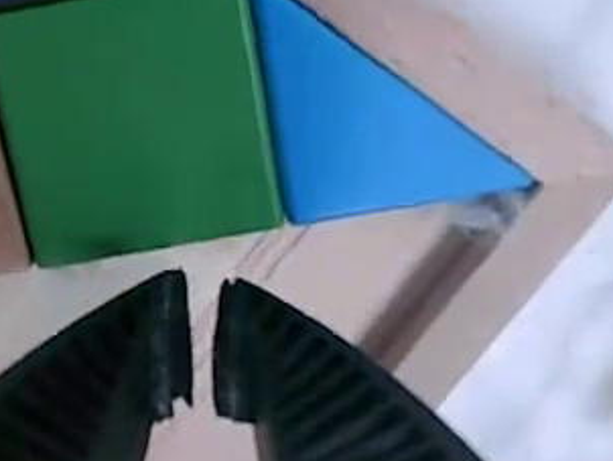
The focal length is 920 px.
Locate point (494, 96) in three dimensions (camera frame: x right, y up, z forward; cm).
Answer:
(2.6, 1.9, 13.2)

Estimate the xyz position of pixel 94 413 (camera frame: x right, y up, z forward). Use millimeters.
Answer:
(-23, -20, 102)

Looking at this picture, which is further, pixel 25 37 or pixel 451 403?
pixel 451 403

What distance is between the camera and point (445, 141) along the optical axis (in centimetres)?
13.3

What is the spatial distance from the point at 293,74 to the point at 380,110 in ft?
0.04

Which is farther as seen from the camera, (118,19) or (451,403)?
(451,403)

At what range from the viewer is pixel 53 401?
0.10 metres

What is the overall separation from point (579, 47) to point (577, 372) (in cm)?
5.4

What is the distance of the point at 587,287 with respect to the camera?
15.5 centimetres

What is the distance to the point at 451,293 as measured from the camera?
0.14m

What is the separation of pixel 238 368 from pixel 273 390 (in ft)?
0.03

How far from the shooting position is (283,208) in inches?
5.29

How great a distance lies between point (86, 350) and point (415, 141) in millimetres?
54

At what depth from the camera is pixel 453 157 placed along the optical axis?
5.27 inches

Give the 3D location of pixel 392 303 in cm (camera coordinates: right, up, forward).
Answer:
(1.3, -1.1, 14.9)

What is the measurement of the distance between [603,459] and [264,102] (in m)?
0.09

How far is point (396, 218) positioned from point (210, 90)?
0.122ft

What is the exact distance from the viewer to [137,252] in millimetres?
142

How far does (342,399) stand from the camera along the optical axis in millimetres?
104

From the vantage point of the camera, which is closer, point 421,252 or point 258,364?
point 258,364

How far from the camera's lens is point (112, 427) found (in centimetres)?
10.3
